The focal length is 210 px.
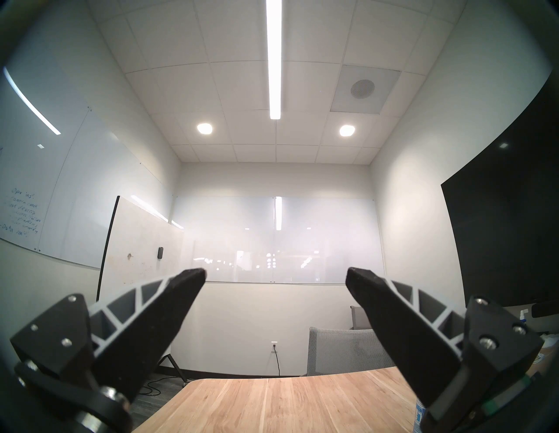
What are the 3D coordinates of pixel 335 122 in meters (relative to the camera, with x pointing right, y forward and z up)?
(0.708, 2.526, 1.129)

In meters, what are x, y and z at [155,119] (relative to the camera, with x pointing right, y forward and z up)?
(-1.535, 2.475, 1.205)

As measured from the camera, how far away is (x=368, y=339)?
111.4cm

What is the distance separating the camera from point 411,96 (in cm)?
205.7

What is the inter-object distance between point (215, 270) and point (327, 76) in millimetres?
2629

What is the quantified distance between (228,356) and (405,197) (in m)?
2.85

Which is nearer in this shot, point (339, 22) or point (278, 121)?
point (339, 22)

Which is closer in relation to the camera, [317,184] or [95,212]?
[95,212]

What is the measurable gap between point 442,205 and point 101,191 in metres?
3.06

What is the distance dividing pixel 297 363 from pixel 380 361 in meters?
1.75

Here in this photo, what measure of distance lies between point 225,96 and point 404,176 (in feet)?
7.27

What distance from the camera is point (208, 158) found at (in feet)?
10.81

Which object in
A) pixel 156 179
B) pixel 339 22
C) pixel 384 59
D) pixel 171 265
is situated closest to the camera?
pixel 339 22

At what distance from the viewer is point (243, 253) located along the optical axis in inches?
113.85

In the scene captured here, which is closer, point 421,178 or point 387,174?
point 421,178

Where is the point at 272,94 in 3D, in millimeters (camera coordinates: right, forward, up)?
(-56, 2035, 1194)

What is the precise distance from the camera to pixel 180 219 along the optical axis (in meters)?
3.07

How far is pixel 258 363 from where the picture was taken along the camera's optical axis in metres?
2.42

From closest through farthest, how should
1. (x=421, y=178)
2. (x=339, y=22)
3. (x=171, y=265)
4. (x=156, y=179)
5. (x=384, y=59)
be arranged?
(x=339, y=22) < (x=384, y=59) < (x=421, y=178) < (x=171, y=265) < (x=156, y=179)

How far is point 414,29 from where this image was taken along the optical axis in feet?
4.51

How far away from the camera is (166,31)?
1.48 metres

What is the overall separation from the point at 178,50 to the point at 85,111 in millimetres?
970

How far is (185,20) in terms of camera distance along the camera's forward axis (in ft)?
4.64
